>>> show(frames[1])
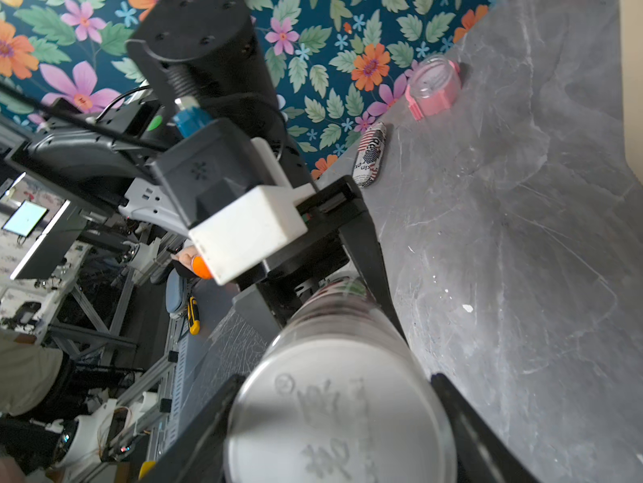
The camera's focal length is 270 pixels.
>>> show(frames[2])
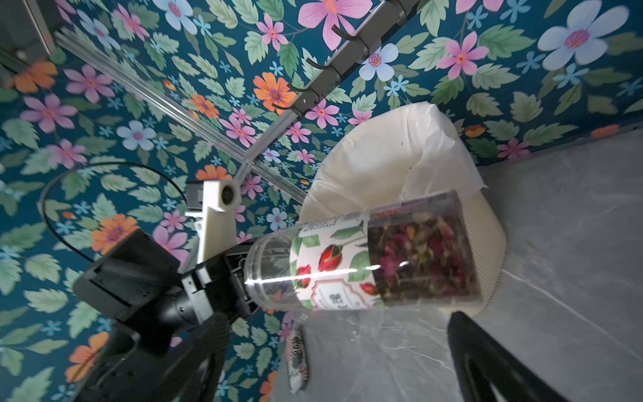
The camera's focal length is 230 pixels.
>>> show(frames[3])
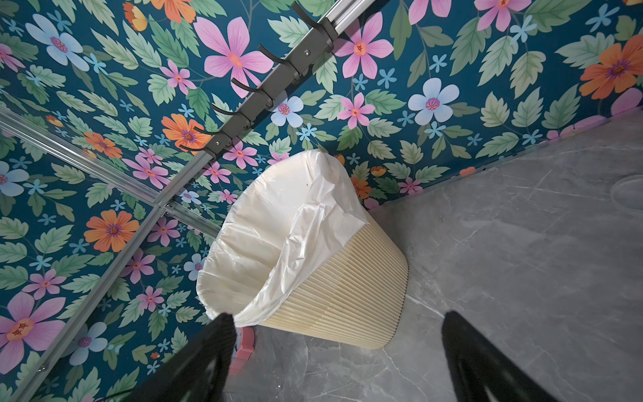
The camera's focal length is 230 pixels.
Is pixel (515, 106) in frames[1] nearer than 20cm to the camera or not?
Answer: No.
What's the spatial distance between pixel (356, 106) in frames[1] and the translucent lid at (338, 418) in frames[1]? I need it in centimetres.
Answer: Approximately 74.3cm.
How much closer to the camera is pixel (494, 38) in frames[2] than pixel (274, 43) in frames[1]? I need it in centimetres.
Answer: 23.4cm.
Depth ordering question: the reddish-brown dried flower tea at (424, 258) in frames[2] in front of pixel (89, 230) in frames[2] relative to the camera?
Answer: Yes.
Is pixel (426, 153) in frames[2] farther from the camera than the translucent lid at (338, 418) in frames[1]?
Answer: Yes.
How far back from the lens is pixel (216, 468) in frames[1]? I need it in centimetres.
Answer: Approximately 7.9cm.
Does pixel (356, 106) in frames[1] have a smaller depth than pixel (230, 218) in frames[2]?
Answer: No.
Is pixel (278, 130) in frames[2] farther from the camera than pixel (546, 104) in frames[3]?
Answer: Yes.
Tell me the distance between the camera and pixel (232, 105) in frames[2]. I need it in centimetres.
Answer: Approximately 65.8cm.
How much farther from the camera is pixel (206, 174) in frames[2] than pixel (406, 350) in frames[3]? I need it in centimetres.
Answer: 39.3cm.
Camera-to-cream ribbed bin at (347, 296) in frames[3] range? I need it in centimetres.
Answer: Approximately 32.5cm.
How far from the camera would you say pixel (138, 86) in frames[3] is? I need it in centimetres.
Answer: Approximately 48.0cm.
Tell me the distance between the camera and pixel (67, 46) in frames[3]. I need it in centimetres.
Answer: Approximately 44.1cm.
